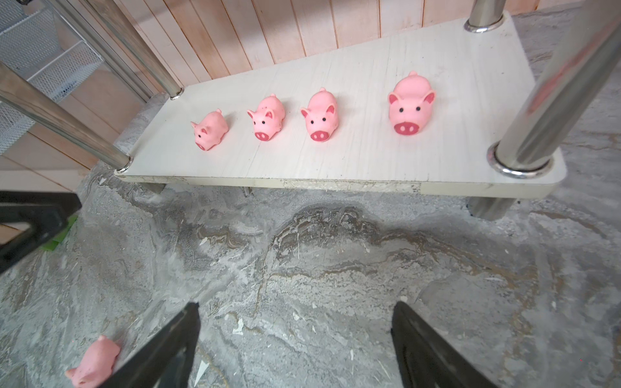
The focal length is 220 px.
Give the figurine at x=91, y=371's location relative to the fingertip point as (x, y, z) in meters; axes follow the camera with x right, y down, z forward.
(-0.217, 0.126, 0.132)
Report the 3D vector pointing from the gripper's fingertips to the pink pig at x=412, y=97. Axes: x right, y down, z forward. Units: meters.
(0.090, -0.119, 0.075)
